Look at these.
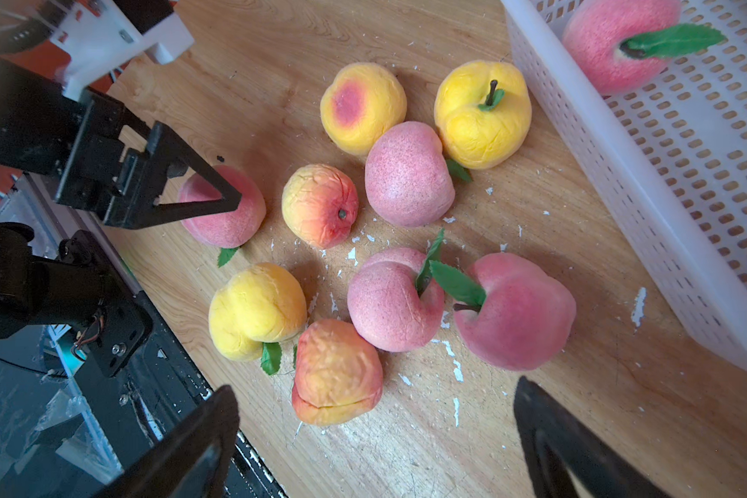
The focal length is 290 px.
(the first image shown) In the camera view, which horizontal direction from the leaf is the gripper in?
Left.

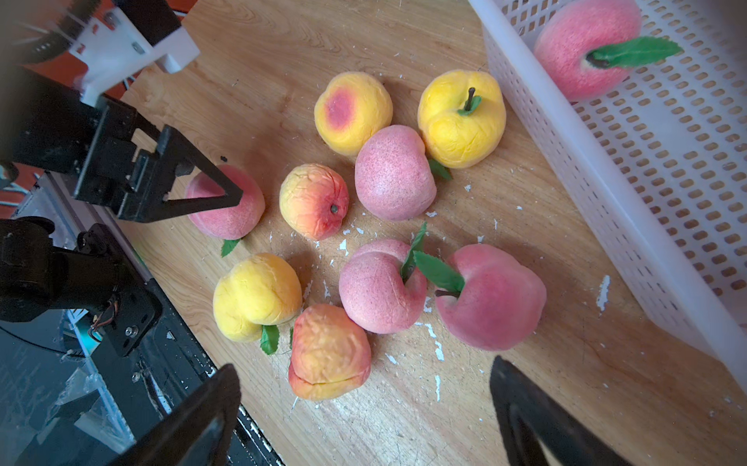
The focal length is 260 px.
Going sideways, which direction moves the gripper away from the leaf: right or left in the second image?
Left.

